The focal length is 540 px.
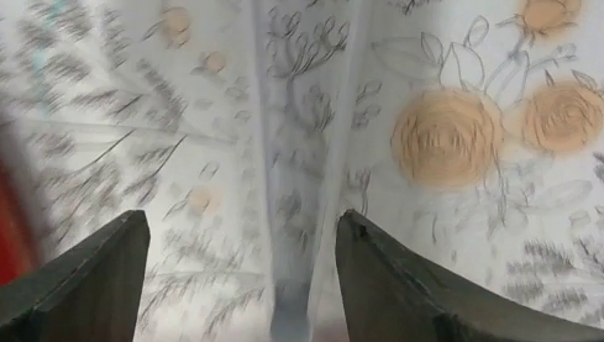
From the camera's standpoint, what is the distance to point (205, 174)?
206mm

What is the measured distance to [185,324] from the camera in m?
0.227

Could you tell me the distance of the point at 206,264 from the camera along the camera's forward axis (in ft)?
0.716

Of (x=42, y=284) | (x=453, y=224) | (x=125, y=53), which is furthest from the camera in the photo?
(x=453, y=224)

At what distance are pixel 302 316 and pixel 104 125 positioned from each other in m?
0.112

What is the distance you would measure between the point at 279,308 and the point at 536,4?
0.488 feet

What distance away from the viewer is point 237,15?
0.614 feet

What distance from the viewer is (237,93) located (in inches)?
7.71

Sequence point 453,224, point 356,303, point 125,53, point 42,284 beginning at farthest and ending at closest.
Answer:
1. point 453,224
2. point 125,53
3. point 356,303
4. point 42,284

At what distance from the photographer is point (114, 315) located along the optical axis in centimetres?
11.0

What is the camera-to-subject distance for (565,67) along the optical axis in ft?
0.639

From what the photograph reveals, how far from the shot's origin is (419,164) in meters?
0.206

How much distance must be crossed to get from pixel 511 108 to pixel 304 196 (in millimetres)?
81

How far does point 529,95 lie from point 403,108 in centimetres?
4.4

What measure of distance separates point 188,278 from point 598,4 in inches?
7.12

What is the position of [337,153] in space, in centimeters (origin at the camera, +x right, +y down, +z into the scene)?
(1.3, -0.7, 20.4)

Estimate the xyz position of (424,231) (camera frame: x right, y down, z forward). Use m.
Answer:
(0.047, 0.023, 0.214)

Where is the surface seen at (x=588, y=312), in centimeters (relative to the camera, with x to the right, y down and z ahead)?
(11.3, 5.6, 22.7)

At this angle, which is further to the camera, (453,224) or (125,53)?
(453,224)

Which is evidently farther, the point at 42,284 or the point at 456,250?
the point at 456,250

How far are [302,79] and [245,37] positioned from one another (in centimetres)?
2.5

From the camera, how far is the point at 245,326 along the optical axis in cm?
22.8
